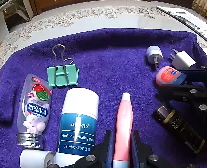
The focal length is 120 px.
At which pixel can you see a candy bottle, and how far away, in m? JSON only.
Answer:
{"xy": [34, 110], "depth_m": 0.111}

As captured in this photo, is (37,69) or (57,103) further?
(37,69)

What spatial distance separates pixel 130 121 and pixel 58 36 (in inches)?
8.88

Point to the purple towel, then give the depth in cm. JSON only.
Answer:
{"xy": [107, 59], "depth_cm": 18.2}

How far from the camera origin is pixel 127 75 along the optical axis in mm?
163

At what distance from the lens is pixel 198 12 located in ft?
5.509

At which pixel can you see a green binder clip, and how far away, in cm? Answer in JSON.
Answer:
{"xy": [62, 73], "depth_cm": 15.2}

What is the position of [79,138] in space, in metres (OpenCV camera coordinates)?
(-0.020, 0.041, 0.088)

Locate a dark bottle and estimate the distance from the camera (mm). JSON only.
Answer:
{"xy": [181, 130], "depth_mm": 107}

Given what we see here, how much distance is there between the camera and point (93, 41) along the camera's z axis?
0.601 feet

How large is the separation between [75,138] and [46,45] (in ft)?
0.486

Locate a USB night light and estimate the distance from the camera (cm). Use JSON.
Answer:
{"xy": [155, 55], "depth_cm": 16.1}

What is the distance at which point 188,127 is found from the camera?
108 mm

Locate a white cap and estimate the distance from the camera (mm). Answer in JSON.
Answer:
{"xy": [34, 161], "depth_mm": 82}

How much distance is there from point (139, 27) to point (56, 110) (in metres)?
0.235

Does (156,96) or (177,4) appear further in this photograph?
(177,4)

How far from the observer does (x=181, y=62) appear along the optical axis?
0.153 meters

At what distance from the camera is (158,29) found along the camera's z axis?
183 millimetres

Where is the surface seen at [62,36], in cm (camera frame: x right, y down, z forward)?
(-9.0, -10.4, 24.3)

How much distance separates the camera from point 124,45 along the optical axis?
0.633 feet

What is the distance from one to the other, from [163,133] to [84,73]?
123mm

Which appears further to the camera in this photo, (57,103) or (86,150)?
(57,103)

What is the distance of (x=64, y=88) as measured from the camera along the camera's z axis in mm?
156
